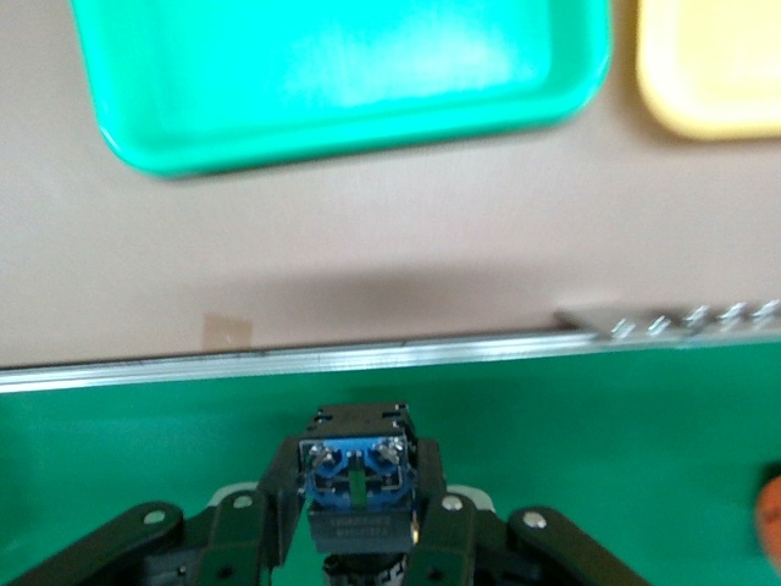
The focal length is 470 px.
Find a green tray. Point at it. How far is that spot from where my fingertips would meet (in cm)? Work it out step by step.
Where the fingertips would meet: pixel (362, 467), depth ≈ 16.4 cm
Green tray: pixel (208, 84), depth ≈ 25.2 cm
Forward = object depth − fingertip depth = 25.2 − 16.4 = 8.8 cm
Right of the fingertips ≈ -8.9 cm
Down from the fingertips ≈ -17.3 cm
Total distance = √(forward² + right² + down²) = √(8.8² + (-8.9)² + (-17.3)²) = 21.4 cm
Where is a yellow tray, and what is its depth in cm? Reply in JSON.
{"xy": [709, 54], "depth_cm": 23.7}
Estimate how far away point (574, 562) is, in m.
0.094
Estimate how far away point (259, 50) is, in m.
0.247
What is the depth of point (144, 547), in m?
0.100
